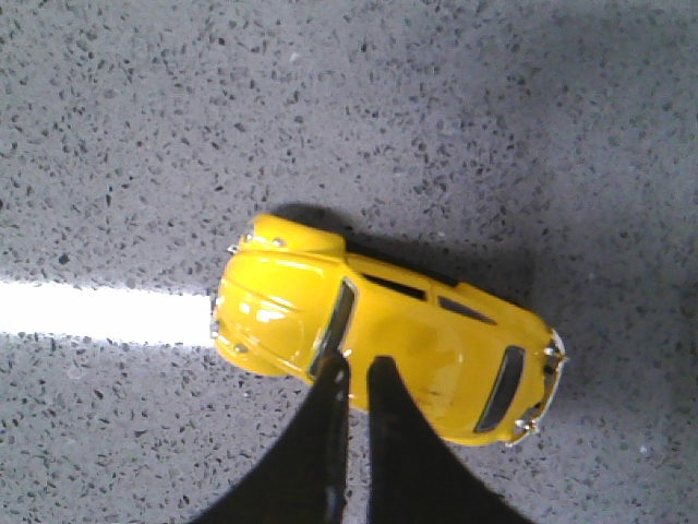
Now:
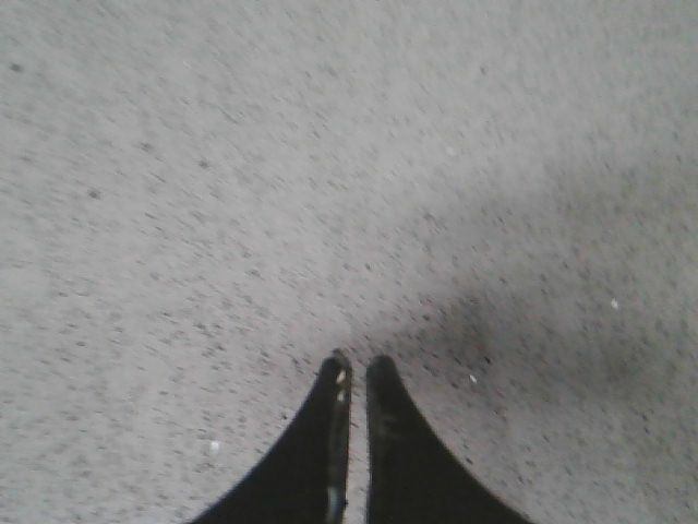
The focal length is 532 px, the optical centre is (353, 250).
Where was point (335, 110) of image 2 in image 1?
out of view
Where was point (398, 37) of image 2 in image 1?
out of view
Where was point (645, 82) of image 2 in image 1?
out of view
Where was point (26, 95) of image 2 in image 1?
out of view
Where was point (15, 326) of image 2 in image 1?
[151, 77]
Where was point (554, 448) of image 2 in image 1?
out of view
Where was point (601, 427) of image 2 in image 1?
out of view
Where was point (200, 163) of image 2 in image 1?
out of view
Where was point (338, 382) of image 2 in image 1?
on the gripper
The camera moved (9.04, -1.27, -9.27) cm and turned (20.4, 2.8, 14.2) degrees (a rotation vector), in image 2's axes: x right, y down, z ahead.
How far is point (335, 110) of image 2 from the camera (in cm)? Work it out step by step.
Same point in image 1: out of view, so can't triangulate
Depth by eye ~ 30.9 cm
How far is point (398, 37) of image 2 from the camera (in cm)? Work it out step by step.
Same point in image 1: out of view, so can't triangulate
Depth by eye ~ 32.5 cm
